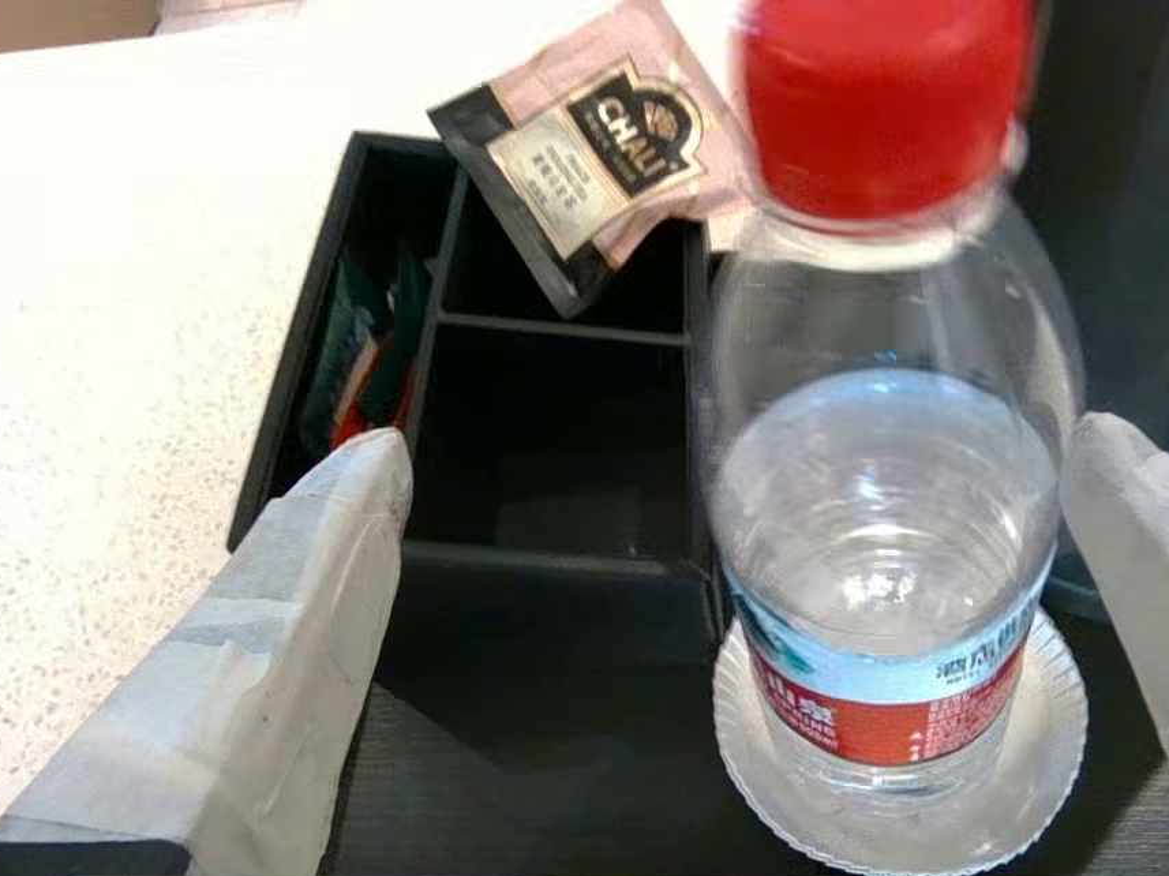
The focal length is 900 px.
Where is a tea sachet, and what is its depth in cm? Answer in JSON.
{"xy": [589, 150], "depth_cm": 31.9}
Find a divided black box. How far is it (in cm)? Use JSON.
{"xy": [549, 435], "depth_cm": 31.5}
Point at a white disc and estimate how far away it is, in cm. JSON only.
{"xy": [1011, 805], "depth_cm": 24.6}
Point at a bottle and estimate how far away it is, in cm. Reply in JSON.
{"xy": [890, 546], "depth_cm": 13.8}
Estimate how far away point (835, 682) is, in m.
0.17
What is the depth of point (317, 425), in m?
0.25
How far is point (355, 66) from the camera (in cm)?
54.8
